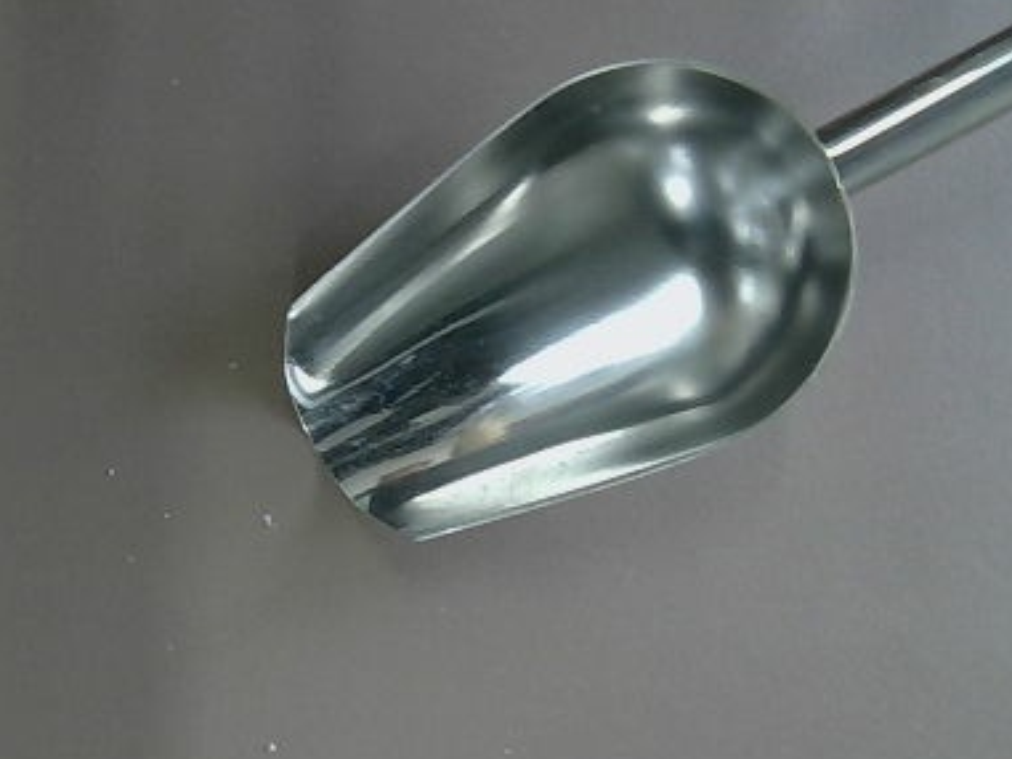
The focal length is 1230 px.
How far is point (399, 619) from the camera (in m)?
0.34
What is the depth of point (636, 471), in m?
0.32
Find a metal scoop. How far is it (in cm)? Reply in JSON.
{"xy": [572, 351], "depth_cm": 31.3}
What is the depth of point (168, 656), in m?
0.34
